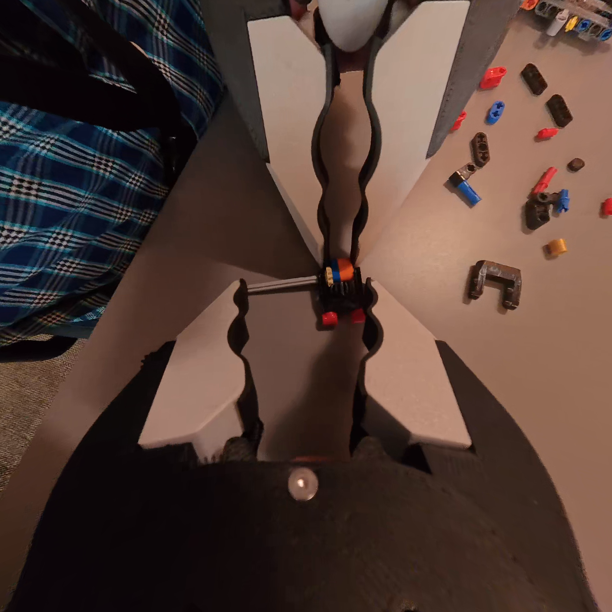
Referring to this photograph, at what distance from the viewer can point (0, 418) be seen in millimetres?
842

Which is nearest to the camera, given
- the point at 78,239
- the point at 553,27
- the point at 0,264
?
the point at 0,264

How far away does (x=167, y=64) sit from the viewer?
128mm

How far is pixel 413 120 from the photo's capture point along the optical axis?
9.3 cm

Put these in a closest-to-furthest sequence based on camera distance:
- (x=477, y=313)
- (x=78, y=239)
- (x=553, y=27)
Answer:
1. (x=78, y=239)
2. (x=477, y=313)
3. (x=553, y=27)

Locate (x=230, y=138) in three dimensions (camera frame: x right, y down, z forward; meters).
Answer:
(-0.051, -0.114, 0.176)

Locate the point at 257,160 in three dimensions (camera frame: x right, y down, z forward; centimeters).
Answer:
(-3.3, -9.7, 17.2)

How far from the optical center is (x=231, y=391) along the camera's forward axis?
0.071m

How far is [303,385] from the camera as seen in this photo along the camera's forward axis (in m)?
0.142

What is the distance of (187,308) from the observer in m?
0.151

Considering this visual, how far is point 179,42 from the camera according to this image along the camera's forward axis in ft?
0.433

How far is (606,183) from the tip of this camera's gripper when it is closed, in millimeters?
205

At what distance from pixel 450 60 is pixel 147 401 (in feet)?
0.448

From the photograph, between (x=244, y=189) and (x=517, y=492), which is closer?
(x=517, y=492)

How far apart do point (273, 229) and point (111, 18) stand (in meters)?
0.109

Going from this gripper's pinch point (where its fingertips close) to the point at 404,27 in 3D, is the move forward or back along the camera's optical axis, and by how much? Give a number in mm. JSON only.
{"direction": "back", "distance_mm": 75}

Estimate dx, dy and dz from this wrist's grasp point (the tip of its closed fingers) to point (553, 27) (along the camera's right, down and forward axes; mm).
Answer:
(174, -181, 28)

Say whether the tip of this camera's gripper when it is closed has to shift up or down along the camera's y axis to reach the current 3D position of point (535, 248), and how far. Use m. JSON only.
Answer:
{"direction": "up", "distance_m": 0.021}

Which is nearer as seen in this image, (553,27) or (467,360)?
(467,360)

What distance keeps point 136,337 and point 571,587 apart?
7.00 inches

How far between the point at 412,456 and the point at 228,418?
0.047m

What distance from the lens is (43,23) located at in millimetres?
88

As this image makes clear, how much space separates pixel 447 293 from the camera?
15.3 centimetres

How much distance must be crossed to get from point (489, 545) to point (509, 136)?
23.0 centimetres

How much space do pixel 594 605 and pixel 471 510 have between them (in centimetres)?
1.9

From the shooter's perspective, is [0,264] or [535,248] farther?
[535,248]

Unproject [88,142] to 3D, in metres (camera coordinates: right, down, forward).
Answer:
(-0.094, -0.071, 0.111)
